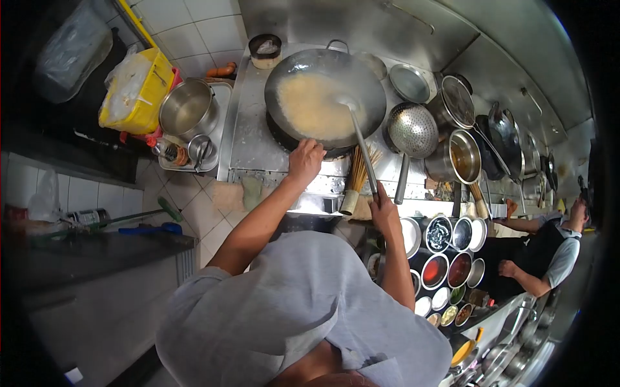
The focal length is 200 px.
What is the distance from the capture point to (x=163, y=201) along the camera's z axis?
140.6 cm

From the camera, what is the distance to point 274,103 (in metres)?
0.64

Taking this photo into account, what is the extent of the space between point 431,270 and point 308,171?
646mm

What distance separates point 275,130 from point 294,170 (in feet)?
1.20

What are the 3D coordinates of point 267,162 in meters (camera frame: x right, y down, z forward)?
(-0.137, -0.086, 0.789)

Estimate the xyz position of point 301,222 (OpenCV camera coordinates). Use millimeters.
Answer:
(2, 275, 1398)

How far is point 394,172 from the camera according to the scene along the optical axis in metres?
0.78

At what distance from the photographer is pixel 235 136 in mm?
792

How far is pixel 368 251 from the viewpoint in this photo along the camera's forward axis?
1.08 metres

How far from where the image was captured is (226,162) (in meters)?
0.78

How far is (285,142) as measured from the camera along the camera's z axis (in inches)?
31.37

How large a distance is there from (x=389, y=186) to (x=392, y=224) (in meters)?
0.40

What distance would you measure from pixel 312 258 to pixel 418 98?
959mm

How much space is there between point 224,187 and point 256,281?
1.805ft

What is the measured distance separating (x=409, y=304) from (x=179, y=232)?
164.2 centimetres

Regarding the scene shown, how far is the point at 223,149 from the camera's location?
0.77m

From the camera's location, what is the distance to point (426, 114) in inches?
28.42

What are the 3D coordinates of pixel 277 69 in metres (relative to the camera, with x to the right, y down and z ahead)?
(-0.090, -0.434, 0.662)
